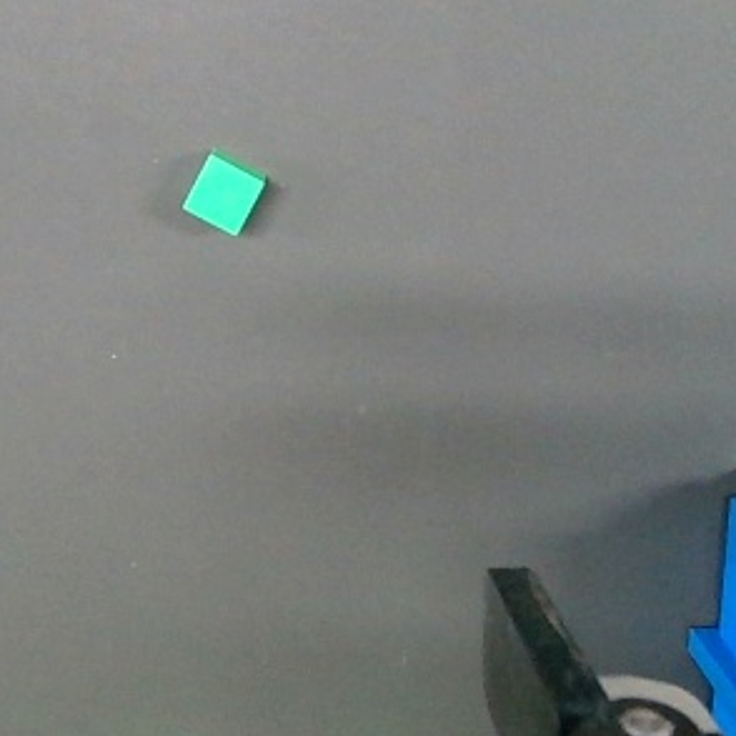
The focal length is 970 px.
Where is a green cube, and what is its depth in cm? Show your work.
Location: (226, 189)
Endpoints: (210, 224), (240, 164)
Size in pixels = √((240 - 210)² + (224 - 164)²) = 67 px
Actual size ≈ 4.0 cm
Distance = focal length × actual size / size in pixels = 970 × 4.0 / 67 = 57.9 cm
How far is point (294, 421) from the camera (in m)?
0.611
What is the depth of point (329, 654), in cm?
64.4
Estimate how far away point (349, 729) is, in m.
0.656
